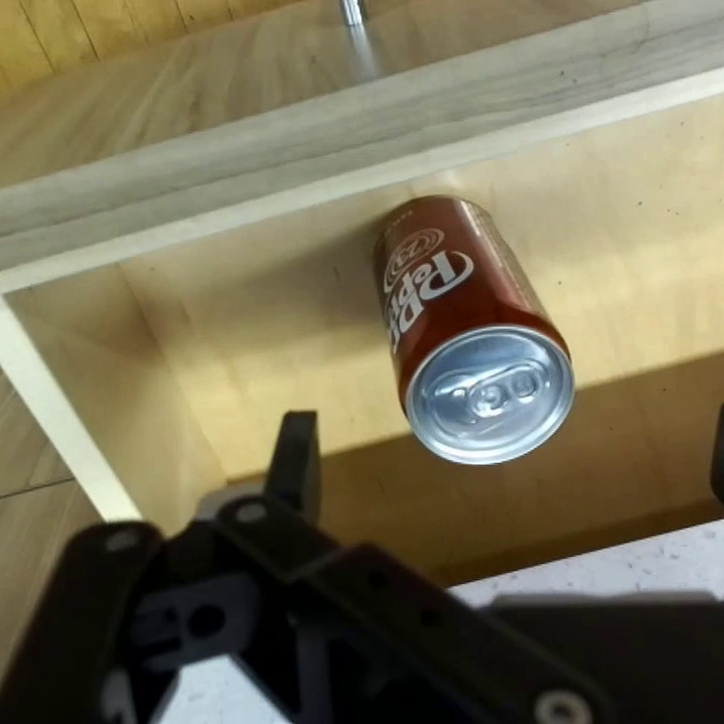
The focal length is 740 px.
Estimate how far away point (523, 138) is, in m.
0.177
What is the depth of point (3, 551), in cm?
37.8
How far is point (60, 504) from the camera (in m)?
0.396
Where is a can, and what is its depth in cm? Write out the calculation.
Position in the image: (477, 344)
Edges: (390, 344), (545, 313)
Apparent span = √((545 - 390)² + (344 - 313)²) = 158 px
Actual span ≈ 5.1 cm
Distance = focal length · actual span / apparent span = 740 · 5.1 / 158 = 23.9 cm
